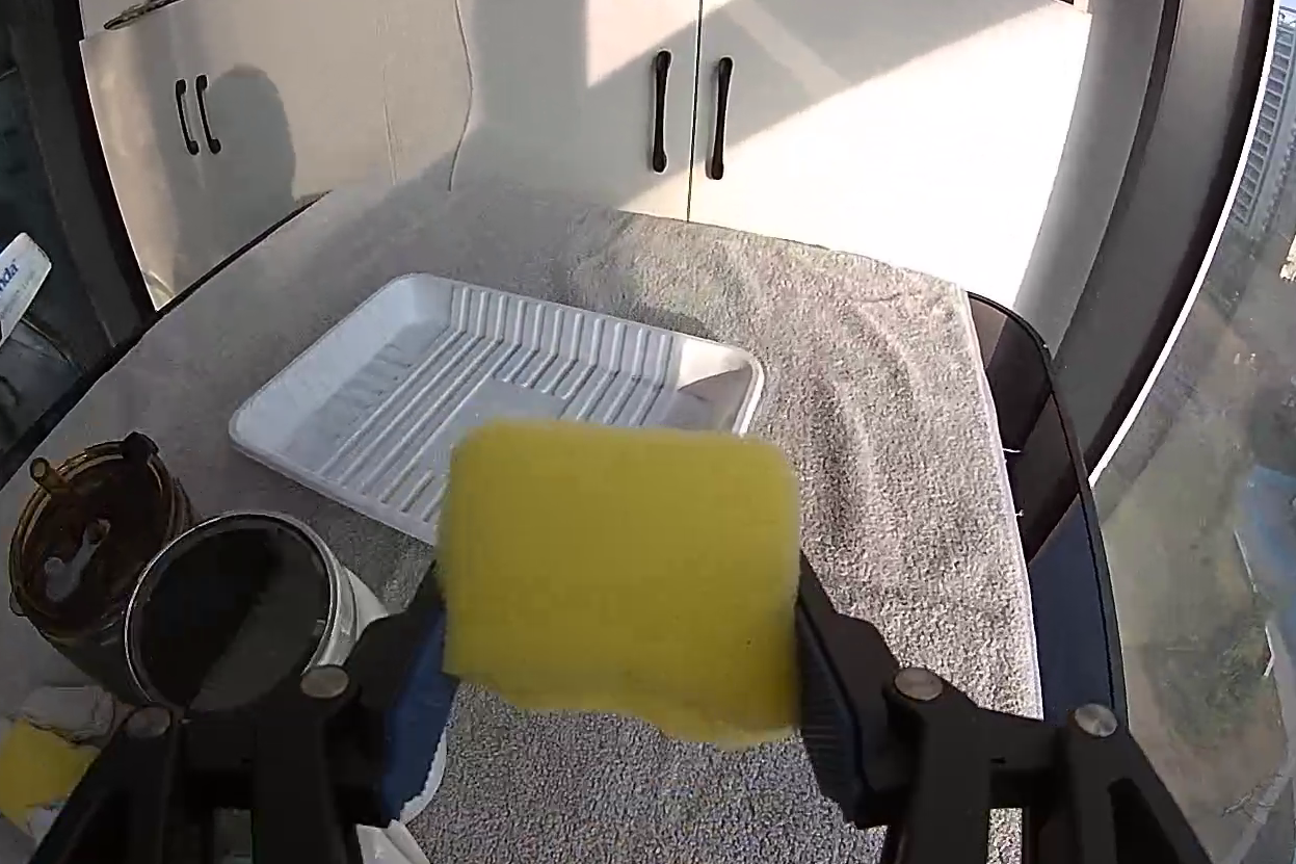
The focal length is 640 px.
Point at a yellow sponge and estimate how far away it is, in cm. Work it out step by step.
Position in the image: (607, 567)
Edges: (438, 567), (795, 595)
Size in the image = sqrt((795 - 438)^2 + (595 - 567)^2) = 358 px
True size ≈ 5.8 cm
Distance = focal length * true size / size in the image = 640 * 5.8 / 358 = 10.4 cm
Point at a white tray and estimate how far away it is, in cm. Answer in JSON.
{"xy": [365, 416], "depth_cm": 38.1}
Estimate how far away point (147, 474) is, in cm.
19.2
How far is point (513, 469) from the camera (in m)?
0.106
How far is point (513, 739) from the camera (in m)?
0.236
